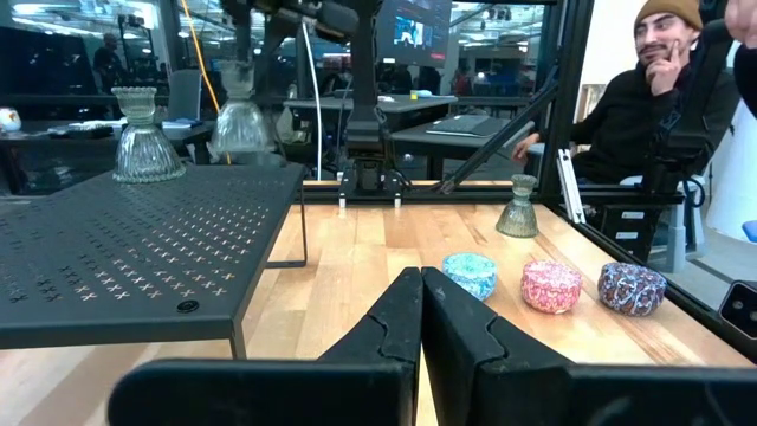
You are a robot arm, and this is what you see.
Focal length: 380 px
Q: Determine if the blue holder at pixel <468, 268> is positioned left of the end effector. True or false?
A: False.
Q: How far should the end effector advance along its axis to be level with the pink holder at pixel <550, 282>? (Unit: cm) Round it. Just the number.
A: 27
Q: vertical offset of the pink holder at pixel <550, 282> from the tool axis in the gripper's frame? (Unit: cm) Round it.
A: 15 down
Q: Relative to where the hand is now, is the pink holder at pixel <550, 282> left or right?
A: right
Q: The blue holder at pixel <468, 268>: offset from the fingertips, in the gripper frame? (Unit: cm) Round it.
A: 9 to the right, 15 down and 29 forward
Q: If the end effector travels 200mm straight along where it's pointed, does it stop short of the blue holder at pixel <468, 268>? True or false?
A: True.
